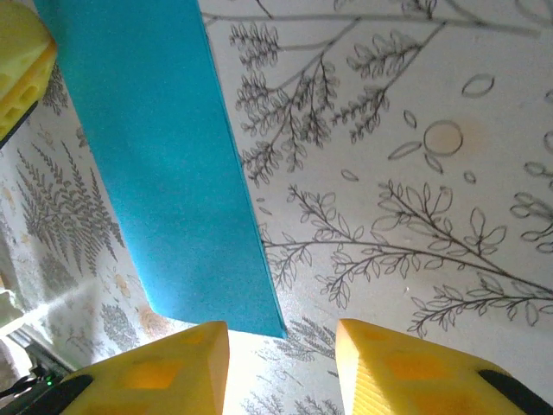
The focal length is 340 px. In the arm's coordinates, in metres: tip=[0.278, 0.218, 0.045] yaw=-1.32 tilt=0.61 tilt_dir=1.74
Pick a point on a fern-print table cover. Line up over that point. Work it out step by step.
Fern-print table cover: at (392, 121)
Where the gripper would land: (337, 276)
Gap right in the image ~ 0.014 m
Gap up in the image ~ 0.055 m
Image right, in the arm's axes = (cos(yaw), sin(yaw)) = (cos(-1.32), sin(-1.32)) = (0.248, -0.969)
Image up, in the arm's axes = (-sin(yaw), cos(yaw)) = (0.969, 0.248)
Move = gap right * image right + gap up * image up = 0.014 * (0.248, -0.969) + 0.055 * (0.969, 0.248) = (0.057, 0.000) m
Goal = tip + move = (0.278, 0.218) + (0.057, 0.000) = (0.335, 0.218) m
Length of the move = sqrt(0.057**2 + 0.000**2) = 0.057 m
Lined up before moving (within 0.02 m)? 0.057 >= 0.02, so no
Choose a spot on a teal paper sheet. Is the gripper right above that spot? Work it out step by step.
Teal paper sheet: at (135, 60)
Where the gripper would land: (337, 276)
Gap right in the image ~ -0.092 m
Gap up in the image ~ 0.073 m
Image right, in the arm's axes = (cos(yaw), sin(yaw)) = (cos(-1.32), sin(-1.32)) = (0.248, -0.969)
Image up, in the arm's axes = (-sin(yaw), cos(yaw)) = (0.969, 0.248)
Move = gap right * image right + gap up * image up = -0.092 * (0.248, -0.969) + 0.073 * (0.969, 0.248) = (0.048, 0.107) m
Goal = tip + move = (0.278, 0.218) + (0.048, 0.107) = (0.326, 0.325) m
Length of the move = sqrt(0.048**2 + 0.107**2) = 0.117 m
Lined up (within 0.02 m)? 0.117 >= 0.02, so no
